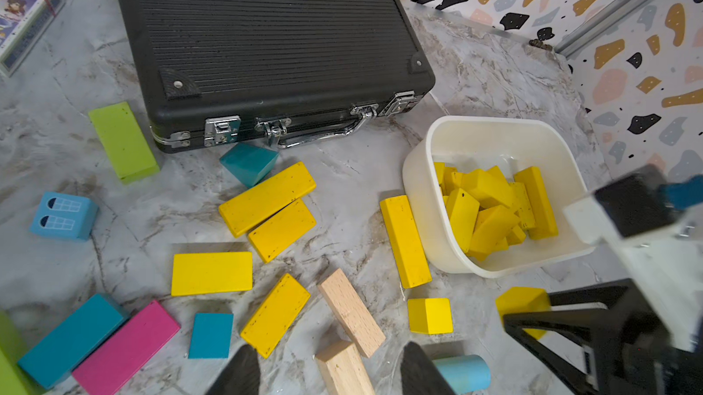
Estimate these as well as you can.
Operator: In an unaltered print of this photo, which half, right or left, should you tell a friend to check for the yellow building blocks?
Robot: right
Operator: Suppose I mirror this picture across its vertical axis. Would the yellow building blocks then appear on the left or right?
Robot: left
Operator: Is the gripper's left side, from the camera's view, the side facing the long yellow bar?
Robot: no
